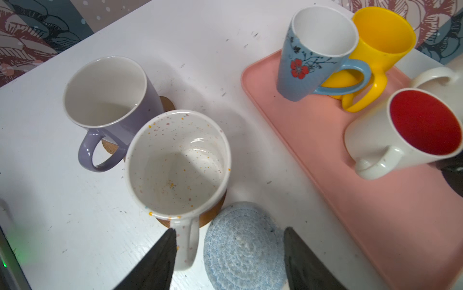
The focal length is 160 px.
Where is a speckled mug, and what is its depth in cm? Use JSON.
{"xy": [179, 155], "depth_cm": 22.7}
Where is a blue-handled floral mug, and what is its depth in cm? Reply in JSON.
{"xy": [322, 36], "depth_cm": 23.3}
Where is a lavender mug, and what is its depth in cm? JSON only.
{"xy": [111, 101], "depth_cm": 22.8}
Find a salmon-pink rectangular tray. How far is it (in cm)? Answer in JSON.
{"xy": [399, 213], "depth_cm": 22.7}
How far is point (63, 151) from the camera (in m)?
0.246
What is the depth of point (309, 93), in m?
0.257
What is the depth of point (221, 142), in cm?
15.7
